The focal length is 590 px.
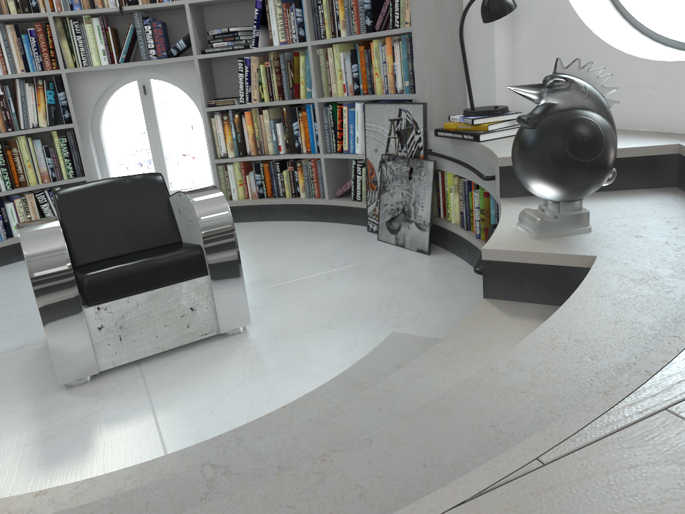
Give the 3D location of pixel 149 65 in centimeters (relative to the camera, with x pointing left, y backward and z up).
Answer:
(152, -466, 136)

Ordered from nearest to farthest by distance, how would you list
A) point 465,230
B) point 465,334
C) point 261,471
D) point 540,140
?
point 261,471 → point 465,334 → point 540,140 → point 465,230

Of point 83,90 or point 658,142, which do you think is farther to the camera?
point 83,90

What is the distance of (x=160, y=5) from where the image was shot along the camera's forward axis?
4231mm

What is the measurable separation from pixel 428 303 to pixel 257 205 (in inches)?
85.1

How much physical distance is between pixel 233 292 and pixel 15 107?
9.04 feet

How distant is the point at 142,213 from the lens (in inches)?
112

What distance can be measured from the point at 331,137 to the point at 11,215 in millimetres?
2334

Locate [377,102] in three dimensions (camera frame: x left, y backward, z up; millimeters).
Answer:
(-230, -3885, 898)

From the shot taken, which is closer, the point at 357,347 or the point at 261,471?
the point at 261,471

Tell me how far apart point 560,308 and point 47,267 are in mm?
1835

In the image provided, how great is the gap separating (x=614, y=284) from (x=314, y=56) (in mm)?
3022

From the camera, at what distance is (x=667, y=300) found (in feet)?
4.64

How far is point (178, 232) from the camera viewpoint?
2.88 metres

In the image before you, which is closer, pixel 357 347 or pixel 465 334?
pixel 465 334

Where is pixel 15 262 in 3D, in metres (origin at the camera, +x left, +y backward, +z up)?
(2.35, -4.25, -0.16)

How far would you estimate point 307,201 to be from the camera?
14.6ft

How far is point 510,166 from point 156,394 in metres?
1.68

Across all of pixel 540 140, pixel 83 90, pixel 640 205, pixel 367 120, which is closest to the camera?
pixel 540 140

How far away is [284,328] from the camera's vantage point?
8.92 feet

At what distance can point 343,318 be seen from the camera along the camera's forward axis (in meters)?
2.75

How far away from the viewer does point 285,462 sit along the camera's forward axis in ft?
4.13

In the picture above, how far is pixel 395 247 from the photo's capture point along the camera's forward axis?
3680mm
